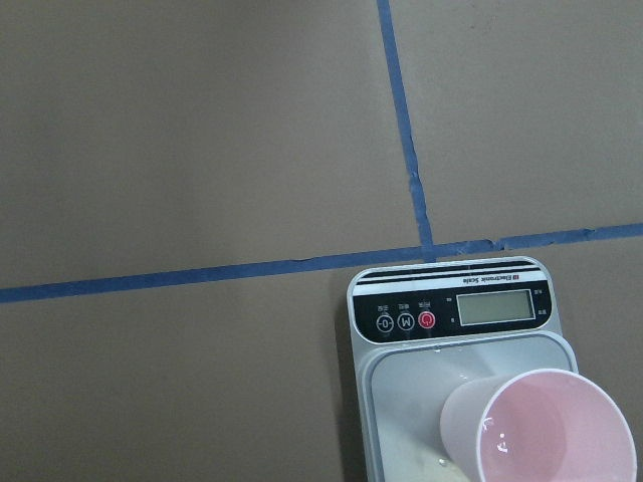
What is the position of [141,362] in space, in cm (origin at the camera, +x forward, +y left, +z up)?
(32.3, 12.5, -8.2)

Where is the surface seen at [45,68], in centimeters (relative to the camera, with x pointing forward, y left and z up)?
(35.7, 21.2, 13.4)

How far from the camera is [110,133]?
352 millimetres

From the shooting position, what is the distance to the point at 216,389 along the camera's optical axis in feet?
1.059

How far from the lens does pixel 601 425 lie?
236mm

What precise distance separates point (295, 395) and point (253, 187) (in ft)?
0.507

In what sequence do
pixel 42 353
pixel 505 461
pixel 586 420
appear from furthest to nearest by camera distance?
1. pixel 42 353
2. pixel 505 461
3. pixel 586 420

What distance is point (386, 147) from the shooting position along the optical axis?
367 millimetres

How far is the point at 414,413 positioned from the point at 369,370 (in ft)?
0.129

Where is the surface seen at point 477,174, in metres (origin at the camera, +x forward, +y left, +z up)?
(0.370, -0.123, 0.055)

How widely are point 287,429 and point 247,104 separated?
9.54 inches

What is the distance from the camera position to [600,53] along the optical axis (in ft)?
1.311

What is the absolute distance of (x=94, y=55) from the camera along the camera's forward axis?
36.2cm

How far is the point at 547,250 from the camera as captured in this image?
362 mm

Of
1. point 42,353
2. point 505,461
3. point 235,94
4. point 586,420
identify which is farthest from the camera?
point 235,94

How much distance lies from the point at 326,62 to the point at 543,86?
0.597 feet

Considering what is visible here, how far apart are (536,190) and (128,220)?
0.314 metres

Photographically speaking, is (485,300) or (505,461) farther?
(485,300)

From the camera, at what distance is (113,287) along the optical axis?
330mm

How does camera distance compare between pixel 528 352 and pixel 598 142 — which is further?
pixel 598 142

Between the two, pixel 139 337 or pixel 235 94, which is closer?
pixel 139 337

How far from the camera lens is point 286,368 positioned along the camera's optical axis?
0.329 meters

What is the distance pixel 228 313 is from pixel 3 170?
0.196 m
